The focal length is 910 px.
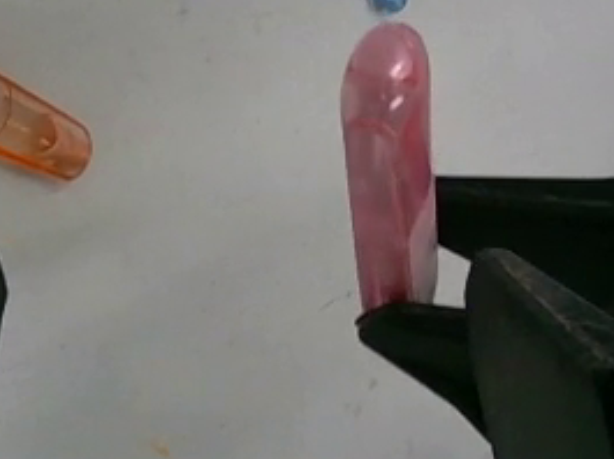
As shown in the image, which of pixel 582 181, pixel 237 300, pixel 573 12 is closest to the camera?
pixel 582 181

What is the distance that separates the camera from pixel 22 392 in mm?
303

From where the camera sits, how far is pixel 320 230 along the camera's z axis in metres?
0.41

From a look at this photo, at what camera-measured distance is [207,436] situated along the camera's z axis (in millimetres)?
367

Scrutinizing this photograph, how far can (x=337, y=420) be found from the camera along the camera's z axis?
0.43 m

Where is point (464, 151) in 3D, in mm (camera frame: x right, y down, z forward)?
(84, -42, 493)

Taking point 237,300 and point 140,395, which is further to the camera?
point 237,300

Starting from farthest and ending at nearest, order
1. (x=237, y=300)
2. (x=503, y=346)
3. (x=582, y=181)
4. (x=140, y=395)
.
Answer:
(x=237, y=300) > (x=140, y=395) > (x=582, y=181) > (x=503, y=346)

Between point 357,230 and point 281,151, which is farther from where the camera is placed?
point 281,151

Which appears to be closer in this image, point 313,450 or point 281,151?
point 281,151

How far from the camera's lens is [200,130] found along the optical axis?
1.160 ft

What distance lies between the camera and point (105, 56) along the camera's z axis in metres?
0.32

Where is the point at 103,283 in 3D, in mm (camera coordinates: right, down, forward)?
(-73, 19, 324)

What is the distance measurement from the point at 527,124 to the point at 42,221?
1.077ft

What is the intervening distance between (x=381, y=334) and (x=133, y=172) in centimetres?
17.5

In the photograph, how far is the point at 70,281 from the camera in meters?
0.31

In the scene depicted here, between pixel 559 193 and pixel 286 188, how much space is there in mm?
213

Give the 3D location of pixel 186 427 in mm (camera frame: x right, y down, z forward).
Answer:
(-47, 77, 359)

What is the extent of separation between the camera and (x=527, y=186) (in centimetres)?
19.0

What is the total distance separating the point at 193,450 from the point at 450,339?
0.693ft

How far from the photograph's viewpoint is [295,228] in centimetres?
39.7

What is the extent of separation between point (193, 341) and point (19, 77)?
12.4 centimetres

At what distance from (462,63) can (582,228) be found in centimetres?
31.1
